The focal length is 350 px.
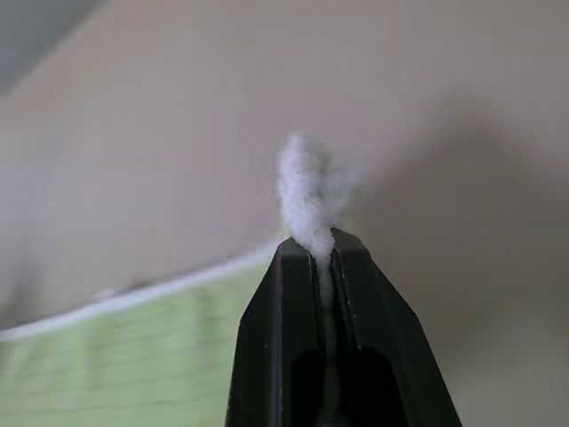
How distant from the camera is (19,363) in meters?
0.288

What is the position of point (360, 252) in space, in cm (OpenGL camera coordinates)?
(1.7, -0.9, -7.6)

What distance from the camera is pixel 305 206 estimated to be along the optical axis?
8.7cm

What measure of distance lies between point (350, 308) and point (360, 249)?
1.6 centimetres

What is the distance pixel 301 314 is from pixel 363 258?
2.0cm

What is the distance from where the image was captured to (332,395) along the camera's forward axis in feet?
0.212

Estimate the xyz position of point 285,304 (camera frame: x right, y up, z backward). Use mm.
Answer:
(1, -17, -65)

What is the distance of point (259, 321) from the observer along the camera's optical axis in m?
0.065

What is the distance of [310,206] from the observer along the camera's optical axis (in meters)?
0.087

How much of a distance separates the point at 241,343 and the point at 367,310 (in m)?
0.024

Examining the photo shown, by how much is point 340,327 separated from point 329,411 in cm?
1.5

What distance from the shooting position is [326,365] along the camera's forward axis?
66mm

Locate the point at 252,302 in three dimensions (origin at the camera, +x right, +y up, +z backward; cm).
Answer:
(-0.5, -1.8, -6.8)

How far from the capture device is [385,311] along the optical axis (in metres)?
0.064

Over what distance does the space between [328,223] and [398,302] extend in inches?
1.04

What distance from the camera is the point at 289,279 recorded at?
0.070 m

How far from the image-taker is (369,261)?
2.90 inches
